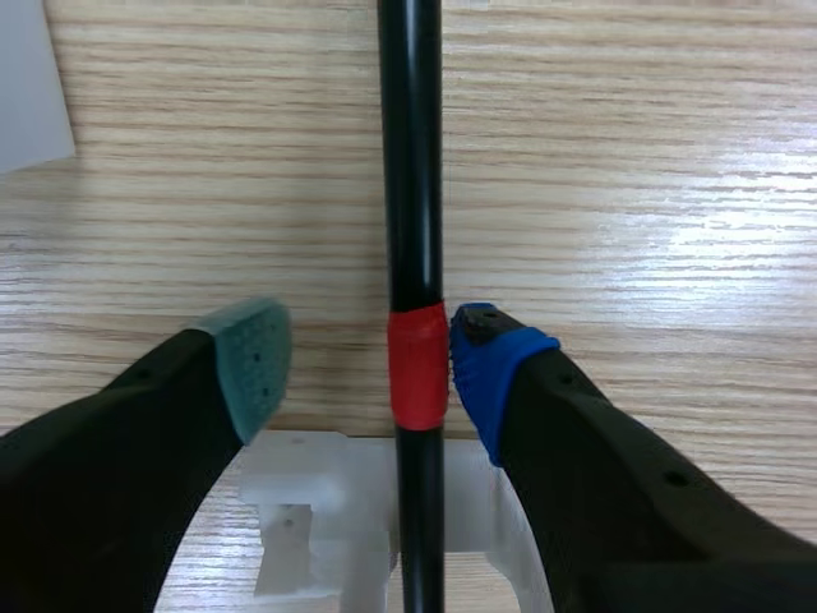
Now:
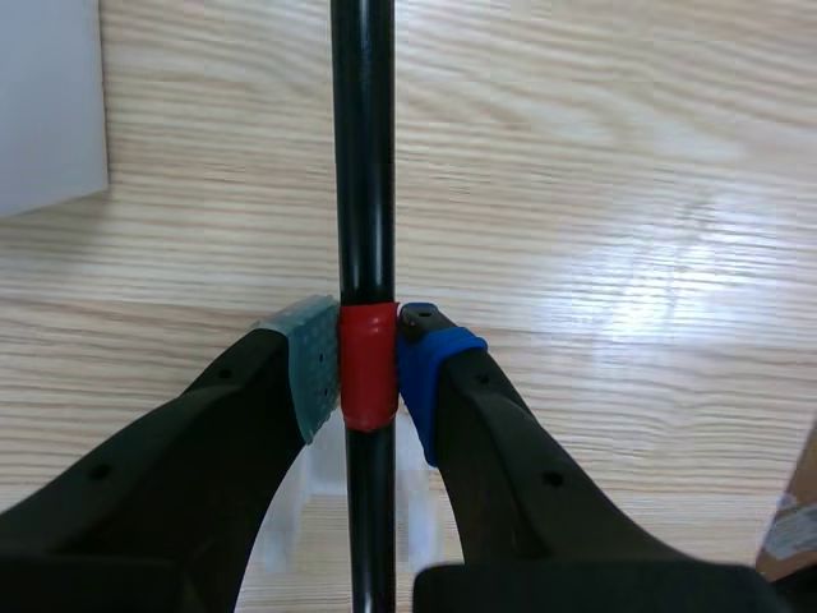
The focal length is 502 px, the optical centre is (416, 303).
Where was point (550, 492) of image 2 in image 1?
on the gripper
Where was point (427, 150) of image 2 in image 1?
[566, 53]
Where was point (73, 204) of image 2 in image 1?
[34, 181]
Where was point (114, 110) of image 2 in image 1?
[65, 24]
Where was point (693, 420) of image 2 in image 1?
out of view
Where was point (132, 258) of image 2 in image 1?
[128, 254]
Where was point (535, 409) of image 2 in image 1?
[707, 436]
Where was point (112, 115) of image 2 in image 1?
[64, 33]
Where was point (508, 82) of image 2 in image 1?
out of view
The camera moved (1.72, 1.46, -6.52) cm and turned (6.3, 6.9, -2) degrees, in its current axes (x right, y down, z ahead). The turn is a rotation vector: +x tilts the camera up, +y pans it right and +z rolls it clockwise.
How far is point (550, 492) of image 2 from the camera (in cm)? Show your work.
Match in image 1: it moves with the camera, so can't triangulate
Depth: about 6.2 cm
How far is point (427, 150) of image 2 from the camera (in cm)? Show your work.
Match in image 1: (566, 53)
Lens distortion: small
Corrected for the turn = (566, 53) rotated by (-6.3, -6.9, 2) degrees = (504, 128)
Disparity in x = 504 - 427 = 77 px
Pixels from centre = 504 - 416 = 88 px
Depth = (focal length * move right - pixels from centre * move ahead) / disparity = (502 * 1.72 - 88 * (-6.52)) / 77 = (863.44 - (-573.76)) / 77 = 1437.2 / 77 = 18.7 cm
